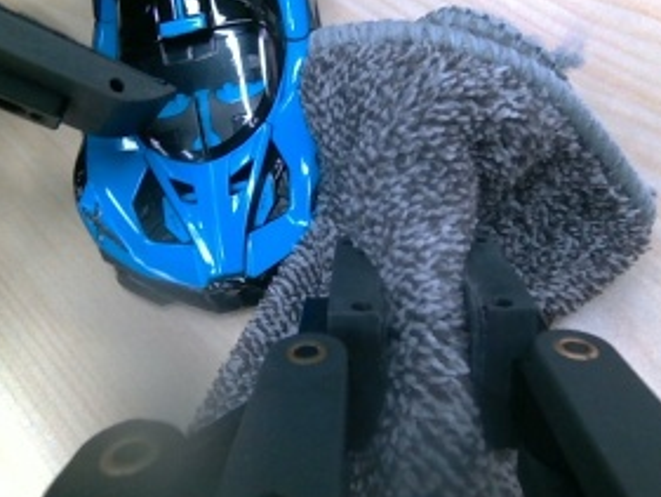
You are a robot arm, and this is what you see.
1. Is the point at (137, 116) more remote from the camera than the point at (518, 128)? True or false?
true
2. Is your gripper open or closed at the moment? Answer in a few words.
Partly open, fingers apart.
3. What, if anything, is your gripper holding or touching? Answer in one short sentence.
My gripper is holding a fuzzy grey cloth between its fingers.
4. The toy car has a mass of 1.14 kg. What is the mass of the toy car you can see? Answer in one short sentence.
The toy car has a mass of 1.14 kg.
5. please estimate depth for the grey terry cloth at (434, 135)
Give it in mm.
82
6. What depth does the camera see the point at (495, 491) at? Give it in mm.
68
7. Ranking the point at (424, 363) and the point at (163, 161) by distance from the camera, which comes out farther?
point at (163, 161)
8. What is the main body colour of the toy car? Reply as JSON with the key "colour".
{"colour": "blue"}
